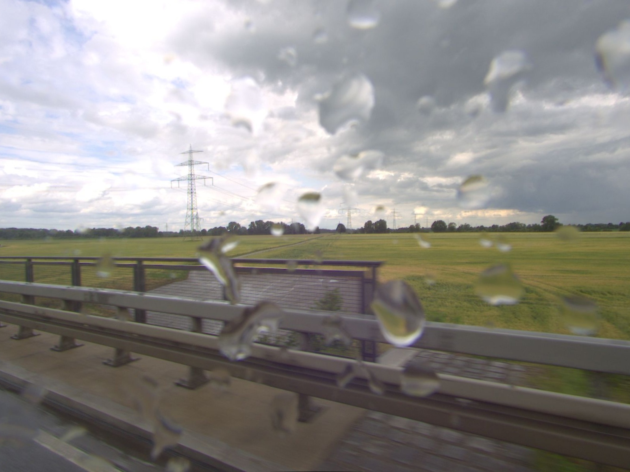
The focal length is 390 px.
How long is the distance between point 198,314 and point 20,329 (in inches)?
965

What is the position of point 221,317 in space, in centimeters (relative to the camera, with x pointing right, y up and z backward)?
(-712, -599, -2939)

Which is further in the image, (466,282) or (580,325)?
(466,282)

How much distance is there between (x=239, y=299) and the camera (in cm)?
495

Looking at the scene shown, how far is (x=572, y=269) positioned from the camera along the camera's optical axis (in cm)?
4829

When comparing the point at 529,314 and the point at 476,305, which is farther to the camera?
the point at 476,305

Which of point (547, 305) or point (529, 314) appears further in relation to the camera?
point (547, 305)

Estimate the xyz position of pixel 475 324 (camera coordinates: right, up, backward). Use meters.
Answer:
(8.70, -4.59, -20.79)

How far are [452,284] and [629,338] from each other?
64.9 feet

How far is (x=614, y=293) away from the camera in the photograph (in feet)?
101

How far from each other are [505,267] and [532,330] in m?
35.5

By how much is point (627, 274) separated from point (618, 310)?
2301 centimetres

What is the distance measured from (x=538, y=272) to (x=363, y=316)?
1271 inches

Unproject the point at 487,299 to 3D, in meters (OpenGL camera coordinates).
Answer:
(12.67, -4.48, -28.24)

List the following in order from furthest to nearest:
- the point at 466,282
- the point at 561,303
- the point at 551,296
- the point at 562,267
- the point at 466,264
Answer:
the point at 466,264
the point at 562,267
the point at 466,282
the point at 551,296
the point at 561,303

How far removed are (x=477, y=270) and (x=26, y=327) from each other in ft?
166

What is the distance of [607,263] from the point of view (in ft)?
184

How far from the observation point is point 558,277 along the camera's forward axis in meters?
41.0

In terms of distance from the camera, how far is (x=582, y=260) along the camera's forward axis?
63015mm

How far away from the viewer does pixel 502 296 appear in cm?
2984

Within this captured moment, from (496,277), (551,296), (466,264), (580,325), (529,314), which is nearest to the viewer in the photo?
(580,325)

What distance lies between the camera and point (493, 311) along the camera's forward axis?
23.9 meters

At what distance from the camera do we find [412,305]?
2598 cm
